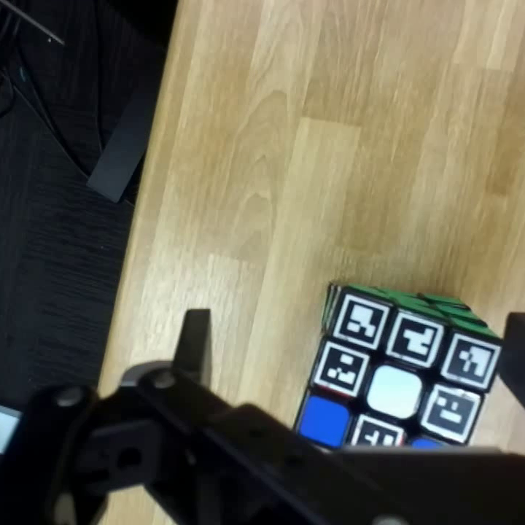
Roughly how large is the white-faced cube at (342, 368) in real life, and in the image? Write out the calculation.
True size ~ 1.3 cm
Edge pixels: (319, 361), (363, 376)
Size in pixels = sqrt((363 - 319)**2 + (376 - 361)**2) = 46 px
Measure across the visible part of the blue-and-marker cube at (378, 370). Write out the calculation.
True size ~ 4.8 cm
Edge pixels: (317, 358), (487, 392)
Size in pixels = sqrt((487 - 317)**2 + (392 - 358)**2) = 173 px
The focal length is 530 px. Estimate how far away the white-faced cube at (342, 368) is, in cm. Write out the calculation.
Depth = focal length * true size / size in pixels = 530 * 1.3 / 46 = 15.0 cm
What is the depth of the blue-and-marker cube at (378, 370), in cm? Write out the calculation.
Depth = focal length * true size / size in pixels = 530 * 4.8 / 173 = 14.7 cm
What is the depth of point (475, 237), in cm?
21.6
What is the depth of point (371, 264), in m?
0.223
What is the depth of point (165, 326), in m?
0.237
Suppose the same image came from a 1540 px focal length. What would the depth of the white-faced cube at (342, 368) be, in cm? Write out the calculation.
Depth = focal length * true size / size in pixels = 1540 * 1.3 / 46 = 43.5 cm
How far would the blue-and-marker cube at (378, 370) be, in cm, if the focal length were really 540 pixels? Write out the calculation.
Depth = focal length * true size / size in pixels = 540 * 4.8 / 173 = 15.0 cm
